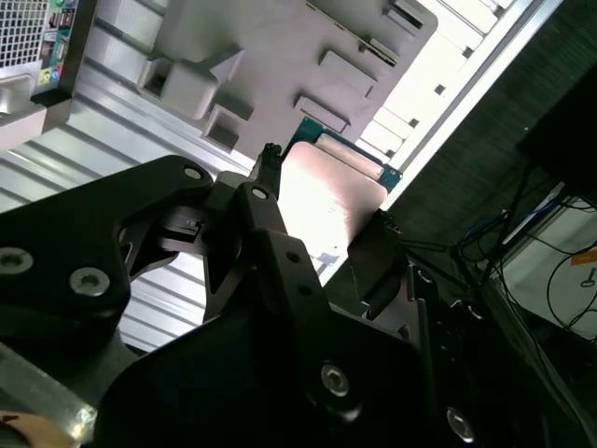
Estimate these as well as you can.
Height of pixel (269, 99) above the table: 0.000 m
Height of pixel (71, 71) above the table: 0.018 m
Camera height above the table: 0.379 m
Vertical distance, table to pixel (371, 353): 0.325 m
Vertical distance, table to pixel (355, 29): 0.000 m
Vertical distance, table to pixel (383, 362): 0.327 m
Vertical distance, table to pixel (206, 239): 0.293 m
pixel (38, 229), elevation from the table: 0.327 m
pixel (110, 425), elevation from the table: 0.353 m
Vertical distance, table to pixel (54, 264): 0.333 m
